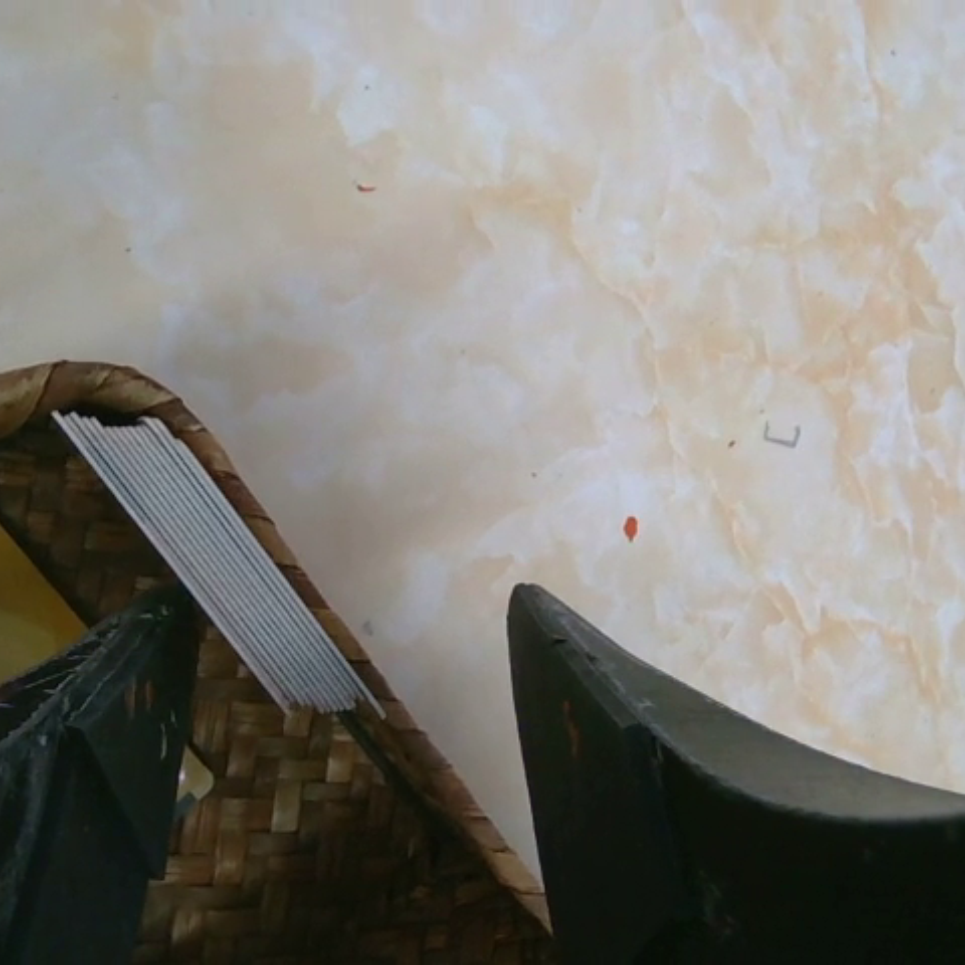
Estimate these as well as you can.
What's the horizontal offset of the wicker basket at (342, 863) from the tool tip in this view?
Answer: left by 0.3 centimetres
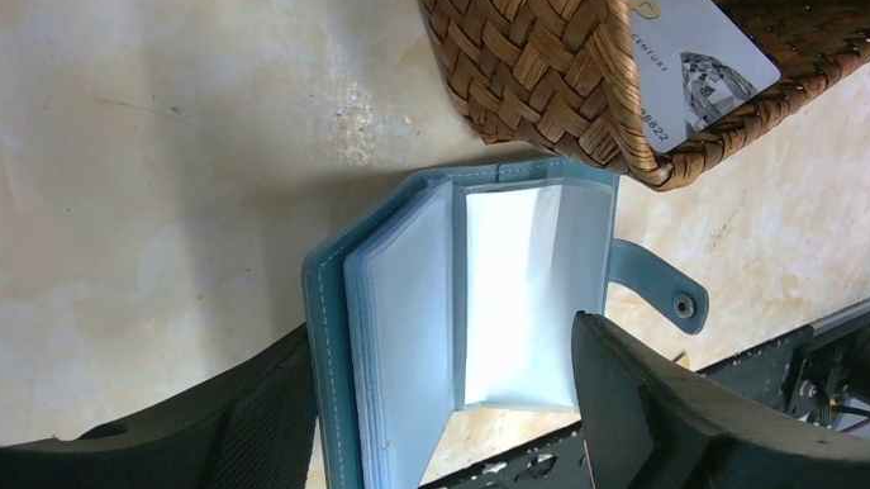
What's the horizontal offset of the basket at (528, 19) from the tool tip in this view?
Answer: right by 1.6 centimetres
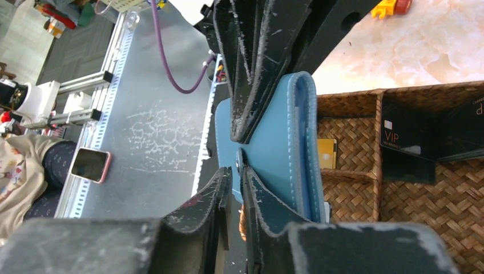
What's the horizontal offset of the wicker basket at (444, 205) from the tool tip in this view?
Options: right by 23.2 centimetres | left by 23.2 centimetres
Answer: right by 23.2 centimetres
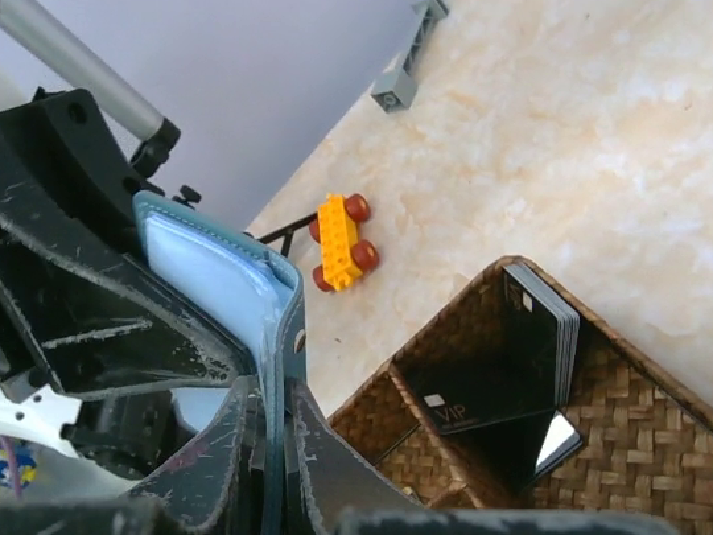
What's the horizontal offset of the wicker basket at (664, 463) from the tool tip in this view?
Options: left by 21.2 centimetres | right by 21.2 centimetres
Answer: right by 21.2 centimetres
